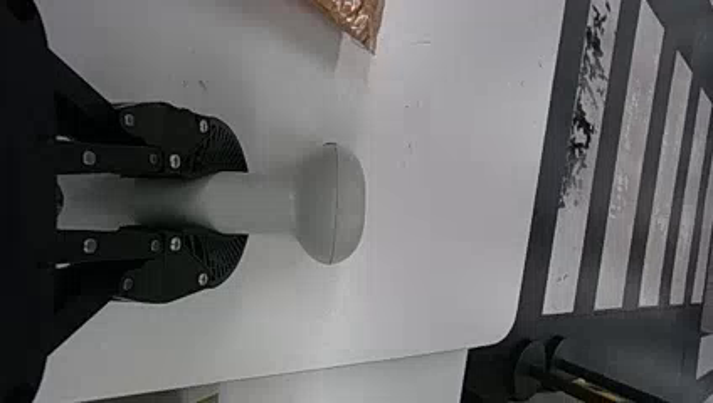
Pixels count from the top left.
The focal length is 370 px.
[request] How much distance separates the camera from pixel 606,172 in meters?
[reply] In this image, the depth of pixel 606,172 is roughly 2.43 m.
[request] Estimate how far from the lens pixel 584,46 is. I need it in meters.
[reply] Seen from the camera, pixel 584,46 lies at a depth of 2.10 m.
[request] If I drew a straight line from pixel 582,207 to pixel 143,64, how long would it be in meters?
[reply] The 3D distance between pixel 582,207 and pixel 143,64 comes to 2.54 m.
